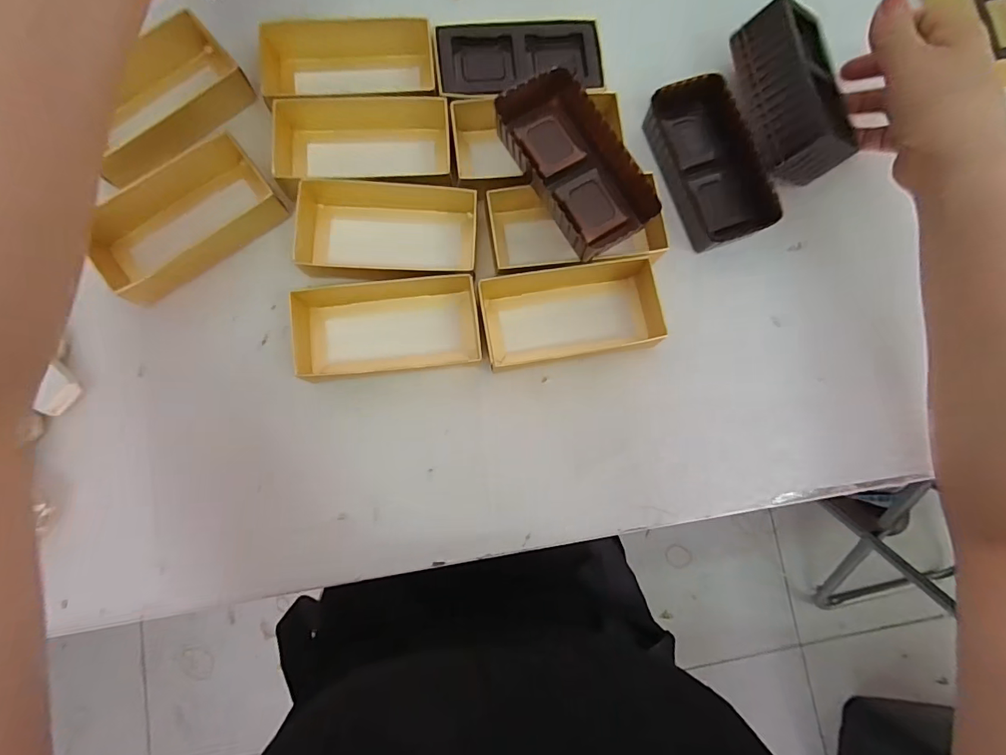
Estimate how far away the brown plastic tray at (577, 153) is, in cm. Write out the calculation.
Endpoints: (526, 82), (629, 237)
Physical size ~ 11.8 cm
Apparent size = sqrt((629 - 526)**2 + (237 - 82)**2) = 186 px
Focal length ~ 470 px
Depth = focal length * physical size / apparent size = 470 * 11.8 / 186 = 29.8 cm
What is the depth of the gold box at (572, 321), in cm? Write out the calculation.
Endpoints: (483, 326), (658, 296)
Physical size ~ 12.0 cm
Apparent size = sqrt((658 - 483)**2 + (326 - 296)**2) = 178 px
Depth = focal length * physical size / apparent size = 470 * 12.0 / 178 = 31.7 cm
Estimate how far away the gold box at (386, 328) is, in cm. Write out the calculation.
Endpoints: (292, 337), (479, 315)
Physical size ~ 12.6 cm
Apparent size = sqrt((479 - 292)**2 + (337 - 315)**2) = 188 px
Depth = focal length * physical size / apparent size = 470 * 12.6 / 188 = 31.5 cm
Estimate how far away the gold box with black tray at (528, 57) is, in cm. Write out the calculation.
Endpoints: (437, 62), (600, 51)
Physical size ~ 11.6 cm
Apparent size = sqrt((600 - 437)**2 + (62 - 51)**2) = 163 px
Depth = focal length * physical size / apparent size = 470 * 11.6 / 163 = 33.4 cm
